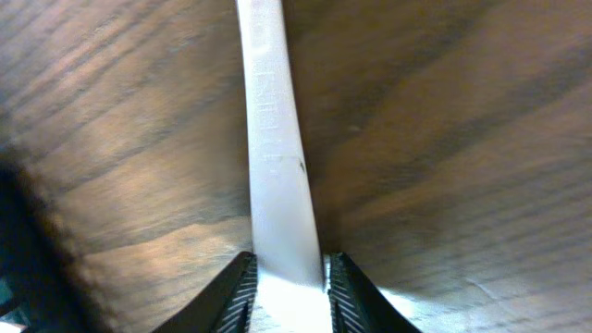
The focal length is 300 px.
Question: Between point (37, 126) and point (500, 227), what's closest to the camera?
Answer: Point (500, 227)

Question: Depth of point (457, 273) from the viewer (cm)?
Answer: Approximately 8.8 cm

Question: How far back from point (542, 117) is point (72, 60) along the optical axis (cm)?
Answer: Approximately 2.8 cm

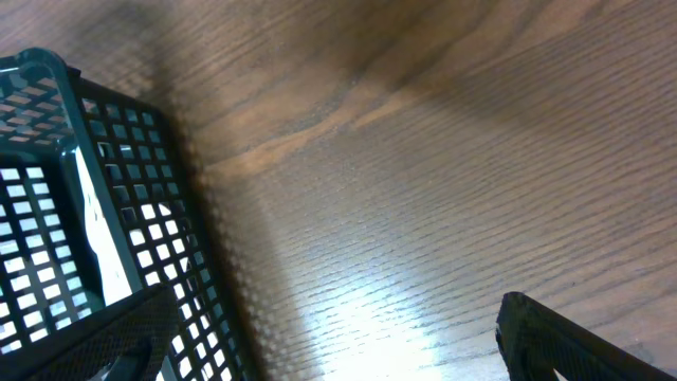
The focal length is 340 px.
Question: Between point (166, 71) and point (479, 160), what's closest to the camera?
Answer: Point (479, 160)

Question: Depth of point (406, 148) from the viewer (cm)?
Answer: Approximately 21.3 cm

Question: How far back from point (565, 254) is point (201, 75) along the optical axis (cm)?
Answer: Approximately 4.0 cm

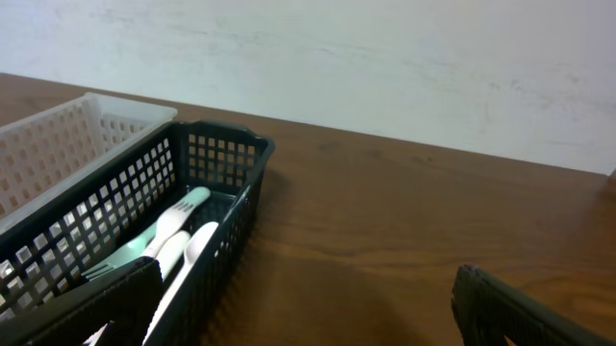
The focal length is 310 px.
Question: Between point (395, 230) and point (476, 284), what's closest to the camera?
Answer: Point (476, 284)

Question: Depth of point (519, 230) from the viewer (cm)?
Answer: Approximately 40.6 cm

